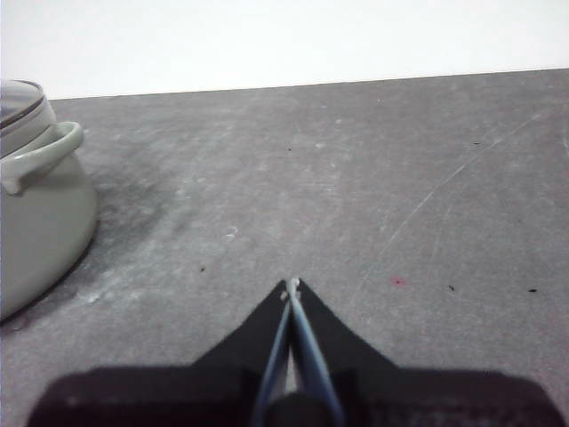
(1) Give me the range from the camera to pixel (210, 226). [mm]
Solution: 390 mm
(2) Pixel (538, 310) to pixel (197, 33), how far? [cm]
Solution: 70.1 cm
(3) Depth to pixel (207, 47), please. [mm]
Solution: 749 mm
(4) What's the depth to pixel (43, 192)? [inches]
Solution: 11.6 in
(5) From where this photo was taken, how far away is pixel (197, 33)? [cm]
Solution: 73.8 cm
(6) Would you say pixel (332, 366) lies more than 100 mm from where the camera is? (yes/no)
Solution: no
